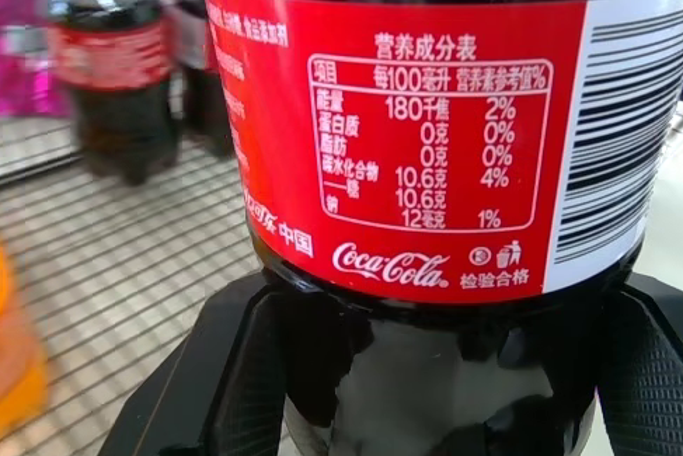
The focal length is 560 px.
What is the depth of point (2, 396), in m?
0.200
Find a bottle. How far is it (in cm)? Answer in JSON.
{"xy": [98, 0], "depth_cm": 27.0}
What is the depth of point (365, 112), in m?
0.058
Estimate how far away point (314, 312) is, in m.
0.074
